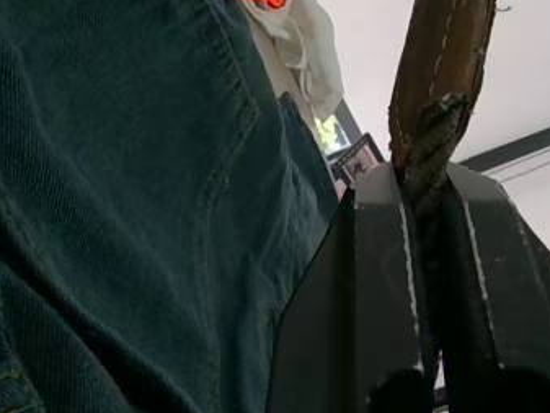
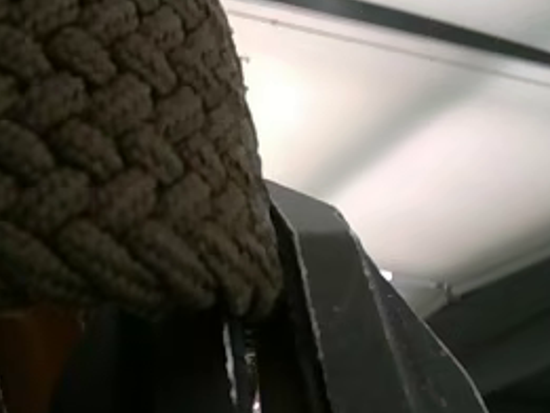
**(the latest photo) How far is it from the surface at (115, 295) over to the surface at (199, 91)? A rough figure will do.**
Looks like 2 cm.

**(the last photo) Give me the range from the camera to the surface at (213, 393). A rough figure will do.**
Approximately 7 cm.

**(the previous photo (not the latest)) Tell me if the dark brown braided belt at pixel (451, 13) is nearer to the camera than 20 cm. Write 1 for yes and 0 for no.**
1

